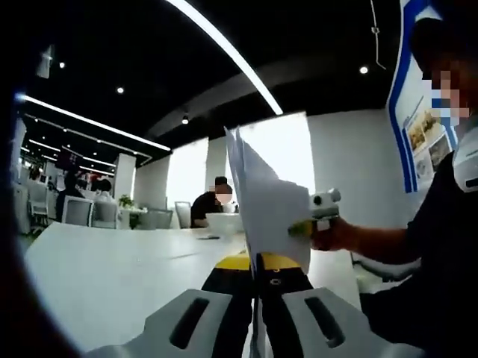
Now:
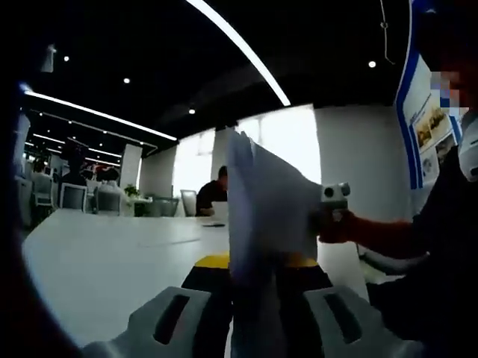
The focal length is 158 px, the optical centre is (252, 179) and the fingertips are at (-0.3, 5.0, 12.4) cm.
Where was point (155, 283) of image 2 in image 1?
[157, 297]
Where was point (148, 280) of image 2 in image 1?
[149, 294]
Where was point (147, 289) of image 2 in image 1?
[149, 303]
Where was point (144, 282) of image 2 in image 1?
[146, 297]
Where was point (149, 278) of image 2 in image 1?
[150, 292]
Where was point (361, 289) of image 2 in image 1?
[353, 296]
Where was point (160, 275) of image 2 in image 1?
[161, 289]
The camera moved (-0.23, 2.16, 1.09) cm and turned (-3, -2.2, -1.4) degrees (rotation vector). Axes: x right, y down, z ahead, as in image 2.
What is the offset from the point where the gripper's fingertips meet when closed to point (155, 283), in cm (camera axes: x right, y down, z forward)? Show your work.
Match in image 1: (157, 297)
Lens distortion: too large to triangulate
Depth ≈ 20.1 cm
Right of the camera ≈ -17.9 cm
Down from the camera ≈ 19.3 cm
Offset = (right, down, depth) − fingertips = (-17.9, 19.3, 20.1) − (-0.3, 5.0, 12.4) = (-17.6, 14.3, 7.7) cm
Between the fingers? no
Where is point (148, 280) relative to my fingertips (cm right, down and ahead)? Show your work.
Match in image 1: (149, 294)
Lens distortion: too large to triangulate
Depth ≈ 20.5 cm
Right of the camera ≈ -20.0 cm
Down from the camera ≈ 19.3 cm
Offset = (right, down, depth) − fingertips = (-20.0, 19.3, 20.5) − (-0.3, 5.0, 12.4) = (-19.7, 14.3, 8.1) cm
Between the fingers? no
